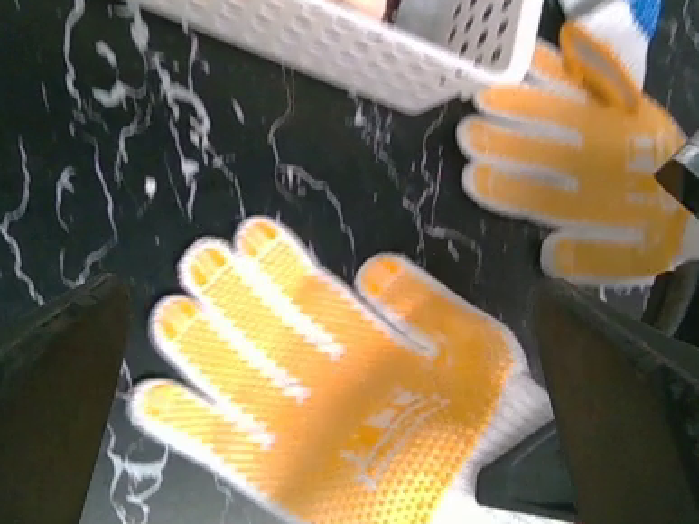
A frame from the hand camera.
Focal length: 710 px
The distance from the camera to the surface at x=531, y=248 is 42.0 centimeters.
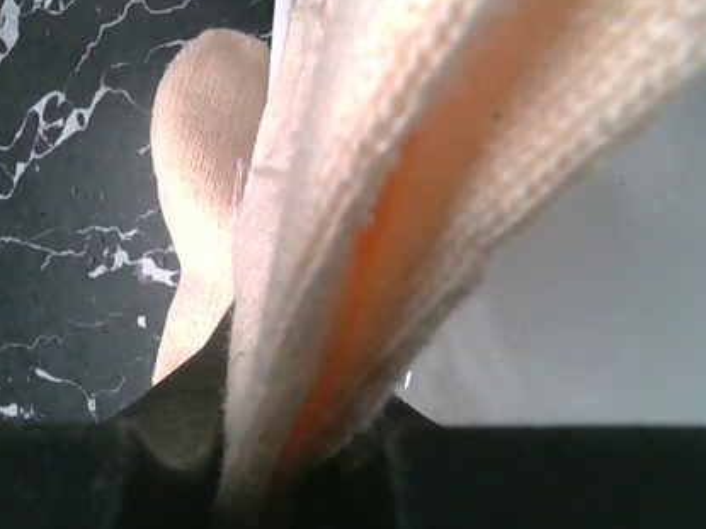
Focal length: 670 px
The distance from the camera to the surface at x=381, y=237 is 7.1 centimeters.
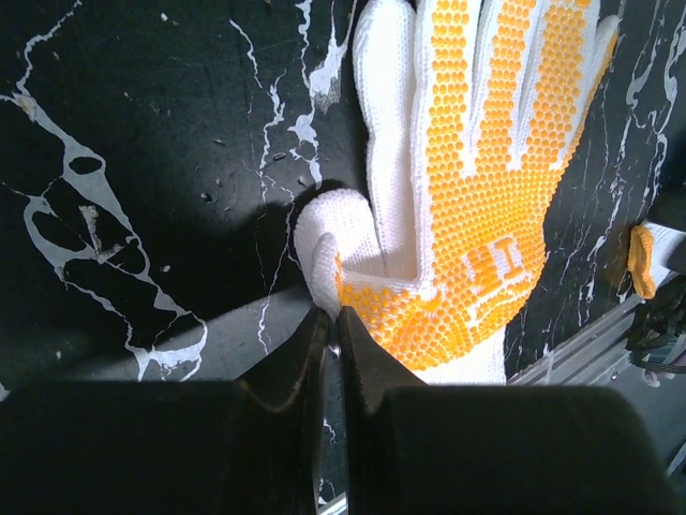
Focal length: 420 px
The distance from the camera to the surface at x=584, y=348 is 34.7 centimeters.
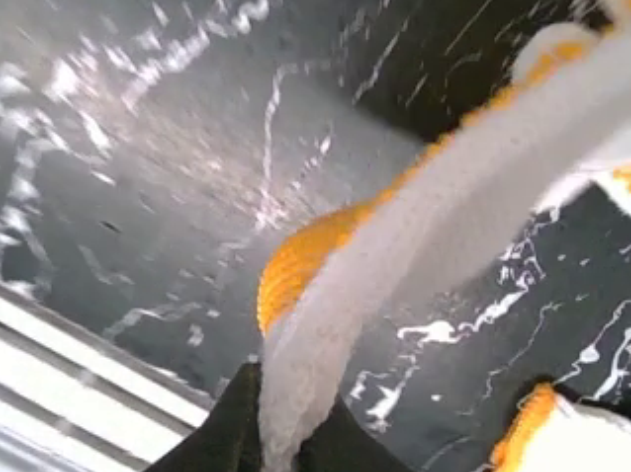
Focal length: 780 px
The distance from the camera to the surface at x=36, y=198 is 28.4 centimeters.
